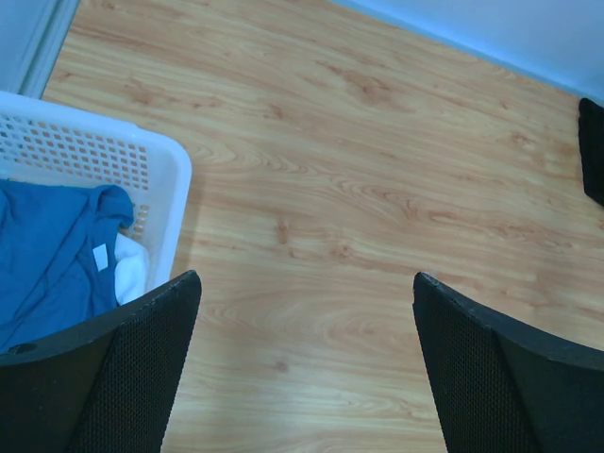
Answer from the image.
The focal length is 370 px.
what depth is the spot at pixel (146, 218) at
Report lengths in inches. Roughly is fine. 17 in
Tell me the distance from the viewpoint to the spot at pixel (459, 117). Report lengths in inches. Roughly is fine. 25 in
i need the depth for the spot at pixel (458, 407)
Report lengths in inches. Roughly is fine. 4 in
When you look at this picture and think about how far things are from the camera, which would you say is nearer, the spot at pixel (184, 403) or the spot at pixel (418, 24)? The spot at pixel (184, 403)
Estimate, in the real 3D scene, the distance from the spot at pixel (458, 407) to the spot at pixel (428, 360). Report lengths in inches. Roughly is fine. 1 in
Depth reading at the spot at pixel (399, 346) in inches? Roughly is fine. 20 in
